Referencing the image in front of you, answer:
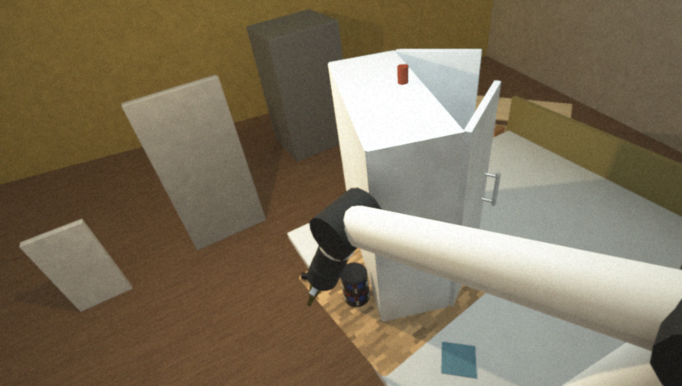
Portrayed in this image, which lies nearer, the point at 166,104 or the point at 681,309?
the point at 681,309

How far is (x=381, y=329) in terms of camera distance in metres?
1.012

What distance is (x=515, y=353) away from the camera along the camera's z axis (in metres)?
0.922

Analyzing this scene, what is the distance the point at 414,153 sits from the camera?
2.323ft

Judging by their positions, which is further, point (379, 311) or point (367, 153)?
point (379, 311)

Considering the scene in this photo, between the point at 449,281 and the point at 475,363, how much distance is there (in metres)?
0.194

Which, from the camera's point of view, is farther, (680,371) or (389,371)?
(389,371)

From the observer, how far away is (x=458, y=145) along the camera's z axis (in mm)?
714

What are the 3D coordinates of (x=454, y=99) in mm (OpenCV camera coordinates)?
(317, -261, 1078)

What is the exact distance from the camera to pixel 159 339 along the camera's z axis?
2.010m

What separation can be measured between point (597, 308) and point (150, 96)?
2.011 meters

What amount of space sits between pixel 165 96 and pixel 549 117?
172.3cm

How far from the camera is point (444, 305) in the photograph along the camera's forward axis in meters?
1.031

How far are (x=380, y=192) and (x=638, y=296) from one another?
0.478m

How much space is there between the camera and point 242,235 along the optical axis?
2544 mm

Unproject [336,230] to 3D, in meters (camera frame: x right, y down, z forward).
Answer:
(-0.007, 0.062, 0.640)

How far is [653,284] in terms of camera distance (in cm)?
30.7
